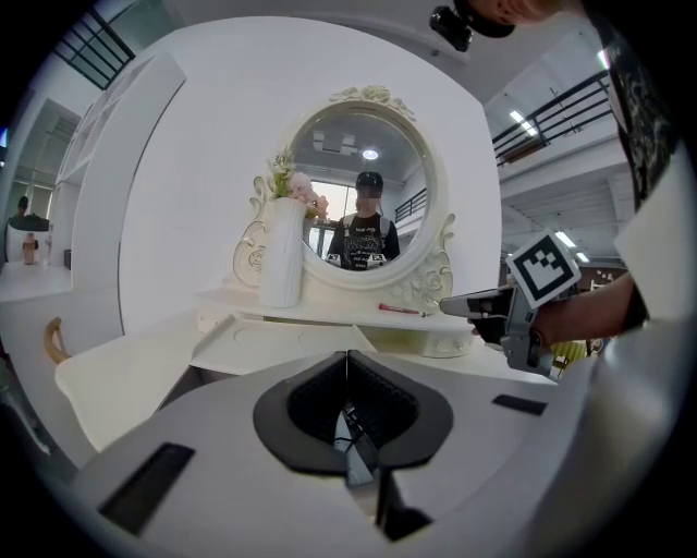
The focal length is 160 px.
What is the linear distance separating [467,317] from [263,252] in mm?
454

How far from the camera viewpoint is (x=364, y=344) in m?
0.249

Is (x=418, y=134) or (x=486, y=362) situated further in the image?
(x=418, y=134)

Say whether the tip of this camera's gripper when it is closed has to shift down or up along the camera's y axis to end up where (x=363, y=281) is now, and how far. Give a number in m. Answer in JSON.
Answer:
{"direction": "up", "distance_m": 0.034}

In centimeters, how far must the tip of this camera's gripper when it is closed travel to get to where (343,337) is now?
17.6

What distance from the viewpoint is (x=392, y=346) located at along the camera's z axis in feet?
1.379

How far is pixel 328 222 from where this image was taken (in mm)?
477

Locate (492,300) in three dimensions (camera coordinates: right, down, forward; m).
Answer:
(0.185, 0.033, 0.166)

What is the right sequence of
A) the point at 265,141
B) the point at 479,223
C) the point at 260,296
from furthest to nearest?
the point at 479,223
the point at 265,141
the point at 260,296

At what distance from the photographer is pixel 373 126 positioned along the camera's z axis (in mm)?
451

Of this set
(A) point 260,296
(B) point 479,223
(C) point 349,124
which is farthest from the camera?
(B) point 479,223

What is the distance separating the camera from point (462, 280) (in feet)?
1.655

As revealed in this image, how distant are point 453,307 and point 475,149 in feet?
2.522

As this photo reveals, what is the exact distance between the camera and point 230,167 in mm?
386

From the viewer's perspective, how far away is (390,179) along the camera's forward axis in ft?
1.570

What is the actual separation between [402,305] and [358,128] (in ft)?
1.987

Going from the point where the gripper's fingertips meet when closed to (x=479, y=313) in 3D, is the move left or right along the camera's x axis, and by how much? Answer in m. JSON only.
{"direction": "right", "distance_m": 0.170}

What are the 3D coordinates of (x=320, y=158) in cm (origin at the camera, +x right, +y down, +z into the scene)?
(-8.2, -36.5, 45.1)

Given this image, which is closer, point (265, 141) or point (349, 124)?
point (265, 141)

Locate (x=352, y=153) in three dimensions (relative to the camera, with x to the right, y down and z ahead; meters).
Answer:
(0.018, -0.393, 0.461)

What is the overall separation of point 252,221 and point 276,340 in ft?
1.094

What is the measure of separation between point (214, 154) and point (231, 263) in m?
0.387

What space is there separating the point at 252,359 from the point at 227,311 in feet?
0.566

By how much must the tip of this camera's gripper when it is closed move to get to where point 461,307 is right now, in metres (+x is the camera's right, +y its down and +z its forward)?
(0.157, -0.005, 0.097)

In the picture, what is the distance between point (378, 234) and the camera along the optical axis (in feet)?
1.580

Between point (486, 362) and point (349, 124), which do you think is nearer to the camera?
point (486, 362)

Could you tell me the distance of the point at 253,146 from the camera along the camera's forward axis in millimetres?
386
